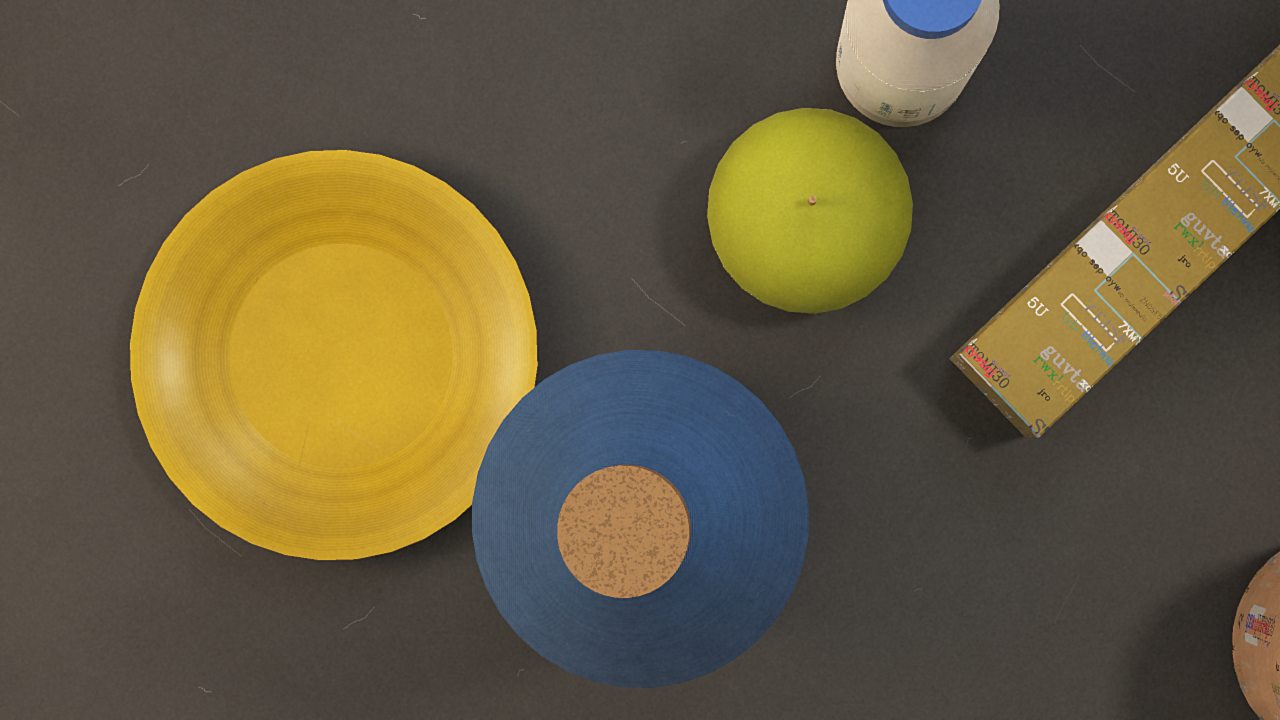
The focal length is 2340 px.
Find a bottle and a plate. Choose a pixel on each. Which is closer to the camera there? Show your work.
Bottle: pixel (640, 518), depth ≈ 53.1 cm
Plate: pixel (330, 353), depth ≈ 84.5 cm
Comparison: 53.1 < 84.5
Closer to the camera: bottle
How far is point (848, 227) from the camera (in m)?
0.779
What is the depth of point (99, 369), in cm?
85.3
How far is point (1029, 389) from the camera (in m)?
0.794
